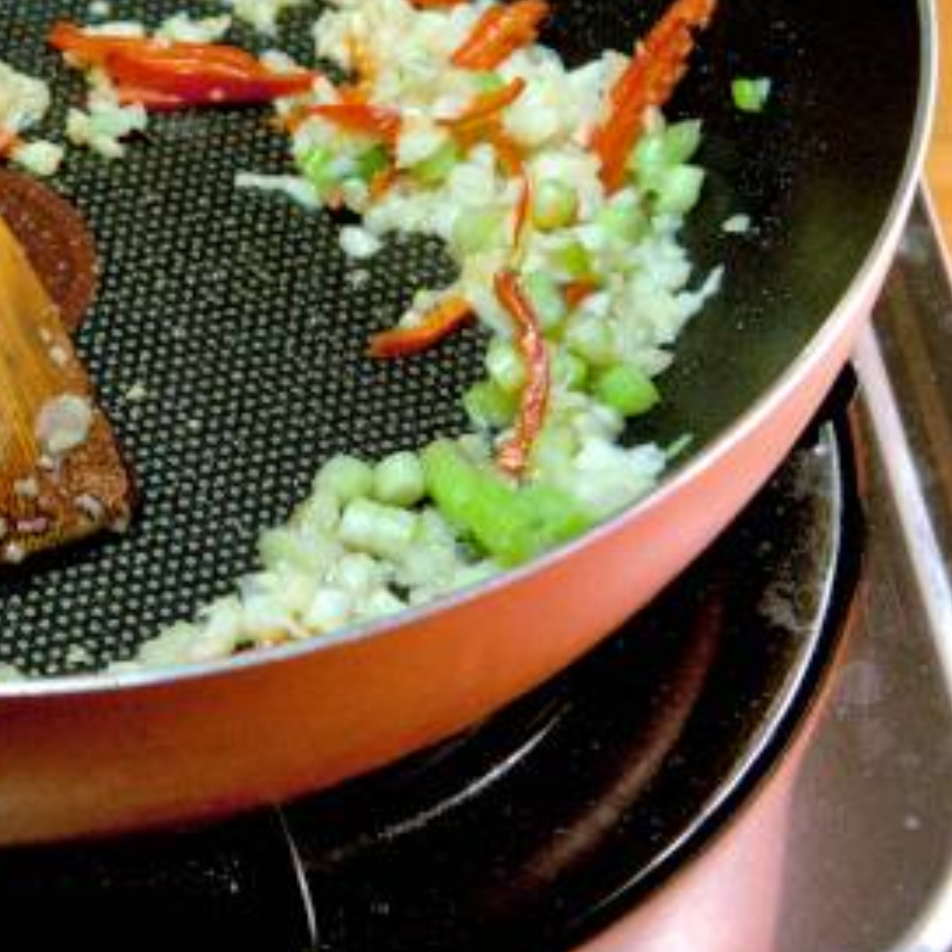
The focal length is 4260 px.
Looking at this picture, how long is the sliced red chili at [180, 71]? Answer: 1.5 in.
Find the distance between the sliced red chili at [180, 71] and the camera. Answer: 25.1 in.
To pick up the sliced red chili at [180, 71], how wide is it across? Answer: 0.4 in.
